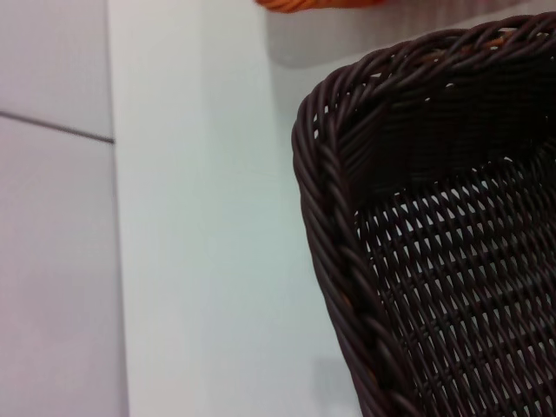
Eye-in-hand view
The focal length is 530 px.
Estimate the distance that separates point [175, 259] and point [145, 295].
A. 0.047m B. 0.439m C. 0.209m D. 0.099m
A
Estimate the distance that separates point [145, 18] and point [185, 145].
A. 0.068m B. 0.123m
B
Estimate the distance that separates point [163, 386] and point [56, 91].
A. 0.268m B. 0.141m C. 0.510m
A
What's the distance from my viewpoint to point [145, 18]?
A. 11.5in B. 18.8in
B
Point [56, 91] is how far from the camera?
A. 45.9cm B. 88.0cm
A
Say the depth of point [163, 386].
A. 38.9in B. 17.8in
B
